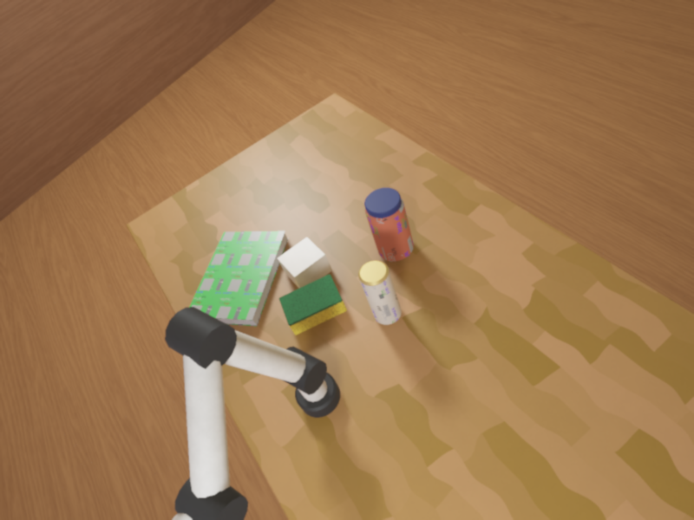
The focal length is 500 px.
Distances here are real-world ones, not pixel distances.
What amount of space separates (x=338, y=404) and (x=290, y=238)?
0.42 m

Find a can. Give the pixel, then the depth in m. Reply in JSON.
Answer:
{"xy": [380, 292], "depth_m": 0.849}

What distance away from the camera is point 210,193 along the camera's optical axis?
1322 mm

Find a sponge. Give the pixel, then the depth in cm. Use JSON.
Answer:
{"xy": [312, 304], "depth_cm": 95.5}

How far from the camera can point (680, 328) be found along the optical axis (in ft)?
2.60

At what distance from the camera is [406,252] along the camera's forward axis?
100.4 centimetres

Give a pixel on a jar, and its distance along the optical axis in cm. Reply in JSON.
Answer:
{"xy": [389, 224], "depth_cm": 93.0}

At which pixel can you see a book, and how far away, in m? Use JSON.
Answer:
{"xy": [240, 276], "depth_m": 1.071}

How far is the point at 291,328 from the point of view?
951mm

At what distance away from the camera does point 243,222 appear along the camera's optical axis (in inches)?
47.90

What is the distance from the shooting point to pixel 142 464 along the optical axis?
75.89 inches

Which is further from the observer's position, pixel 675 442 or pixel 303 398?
pixel 303 398

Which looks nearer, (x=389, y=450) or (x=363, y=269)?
(x=389, y=450)

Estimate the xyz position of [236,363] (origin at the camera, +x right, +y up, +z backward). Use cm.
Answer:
(-14.0, -13.1, -63.4)

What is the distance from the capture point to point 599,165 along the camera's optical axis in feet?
7.46

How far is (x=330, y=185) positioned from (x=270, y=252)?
0.24 meters

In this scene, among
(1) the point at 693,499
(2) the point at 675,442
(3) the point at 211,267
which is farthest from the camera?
(3) the point at 211,267

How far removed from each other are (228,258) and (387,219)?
1.295ft

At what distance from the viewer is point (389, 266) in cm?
101.7

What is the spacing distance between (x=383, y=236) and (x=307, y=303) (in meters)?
0.20

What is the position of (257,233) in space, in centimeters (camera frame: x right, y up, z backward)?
(-20.5, 6.0, -114.3)
